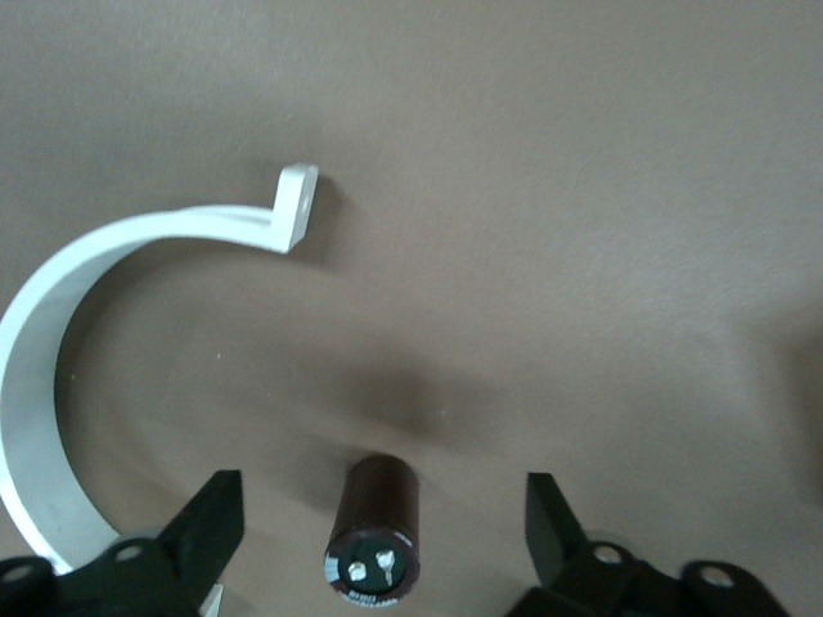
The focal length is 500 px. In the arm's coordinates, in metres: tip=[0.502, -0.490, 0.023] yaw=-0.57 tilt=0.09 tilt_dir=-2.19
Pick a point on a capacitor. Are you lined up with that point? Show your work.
Capacitor: pixel (376, 544)
Spot straight below the gripper: (384, 502)
Error right in the image: about -0.001 m
Error up in the image: about -0.003 m
Image right, in the arm's axes = (cos(yaw), sin(yaw)) = (cos(-0.57), sin(-0.57)) = (0.842, -0.540)
Image up, in the arm's axes = (-sin(yaw), cos(yaw)) = (0.540, 0.842)
Move = error right * image right + error up * image up = -0.001 * (0.842, -0.540) + (-0.003) * (0.540, 0.842) = (-0.002, -0.002) m
Target = tip + move = (0.502, -0.490) + (-0.002, -0.002) = (0.500, -0.492) m
Distance to move = sqrt((-0.002)^2 + (-0.002)^2) = 0.003 m
Lined up (within 0.02 m)? 0.003 < 0.02, so yes
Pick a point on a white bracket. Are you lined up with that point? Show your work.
White bracket: pixel (39, 347)
Spot straight below the gripper: (384, 502)
Error right in the image: about -0.119 m
Error up in the image: about 0.051 m
Image right, in the arm's axes = (cos(yaw), sin(yaw)) = (cos(-0.57), sin(-0.57)) = (0.842, -0.540)
Image up, in the arm's axes = (-sin(yaw), cos(yaw)) = (0.540, 0.842)
Move = error right * image right + error up * image up = -0.119 * (0.842, -0.540) + 0.051 * (0.540, 0.842) = (-0.073, 0.107) m
Target = tip + move = (0.502, -0.490) + (-0.073, 0.107) = (0.429, -0.383) m
Distance to move = sqrt((-0.073)^2 + 0.107^2) = 0.130 m
Lined up (within 0.02 m)? 0.130 >= 0.02, so no
